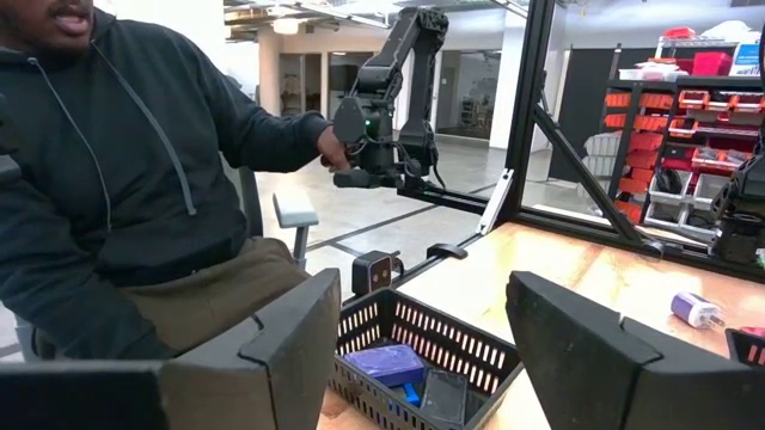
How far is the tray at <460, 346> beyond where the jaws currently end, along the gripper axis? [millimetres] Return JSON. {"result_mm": 184}
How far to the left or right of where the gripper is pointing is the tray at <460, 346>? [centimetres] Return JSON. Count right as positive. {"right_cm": 5.7}
